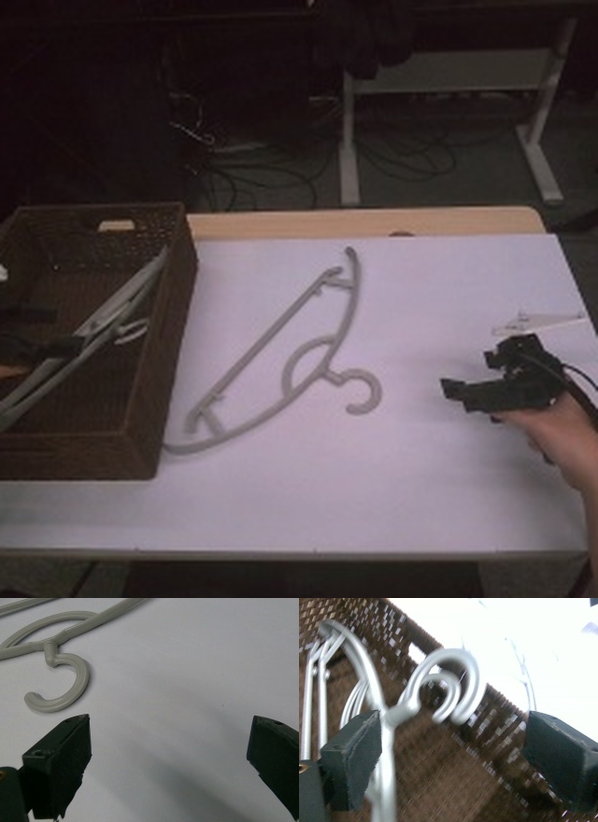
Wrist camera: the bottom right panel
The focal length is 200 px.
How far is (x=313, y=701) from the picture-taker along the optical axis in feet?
0.836

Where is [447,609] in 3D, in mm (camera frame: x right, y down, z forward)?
(-4, -208, 420)

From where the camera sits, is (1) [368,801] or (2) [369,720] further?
(1) [368,801]

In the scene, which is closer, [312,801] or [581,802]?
[312,801]

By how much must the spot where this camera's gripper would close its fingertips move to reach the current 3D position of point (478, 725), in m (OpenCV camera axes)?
(0.030, 0.009, 0.109)

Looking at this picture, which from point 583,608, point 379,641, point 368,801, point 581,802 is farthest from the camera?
point 583,608

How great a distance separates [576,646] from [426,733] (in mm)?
378

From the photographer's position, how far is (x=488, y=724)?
0.212m

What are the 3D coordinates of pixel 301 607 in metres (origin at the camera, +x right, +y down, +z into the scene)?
(-0.191, -0.133, 0.250)

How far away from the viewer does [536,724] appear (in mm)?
92

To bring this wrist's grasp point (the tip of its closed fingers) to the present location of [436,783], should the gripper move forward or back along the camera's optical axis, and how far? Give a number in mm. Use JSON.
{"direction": "forward", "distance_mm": 120}

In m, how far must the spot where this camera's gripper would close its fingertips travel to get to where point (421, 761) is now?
0.144

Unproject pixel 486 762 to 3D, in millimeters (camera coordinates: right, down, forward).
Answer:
(46, 64, 250)

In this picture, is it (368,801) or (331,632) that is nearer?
(368,801)

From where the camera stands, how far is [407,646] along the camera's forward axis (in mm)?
248

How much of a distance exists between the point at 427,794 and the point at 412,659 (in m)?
0.162

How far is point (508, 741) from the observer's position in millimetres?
204

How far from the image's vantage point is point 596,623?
0.496 metres

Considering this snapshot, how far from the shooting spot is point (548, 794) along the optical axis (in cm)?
20.3

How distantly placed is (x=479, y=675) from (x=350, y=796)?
0.449ft

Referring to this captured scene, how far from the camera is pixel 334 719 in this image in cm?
24.7

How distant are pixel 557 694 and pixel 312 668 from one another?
1.267ft

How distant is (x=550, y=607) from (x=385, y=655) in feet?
1.407

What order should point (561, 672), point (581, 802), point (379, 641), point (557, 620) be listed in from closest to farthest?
point (581, 802) → point (379, 641) → point (561, 672) → point (557, 620)

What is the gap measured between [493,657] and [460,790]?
24.2 cm

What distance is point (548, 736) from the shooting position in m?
0.085

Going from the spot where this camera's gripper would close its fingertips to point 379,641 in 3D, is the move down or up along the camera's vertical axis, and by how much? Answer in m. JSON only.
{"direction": "up", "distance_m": 0.104}
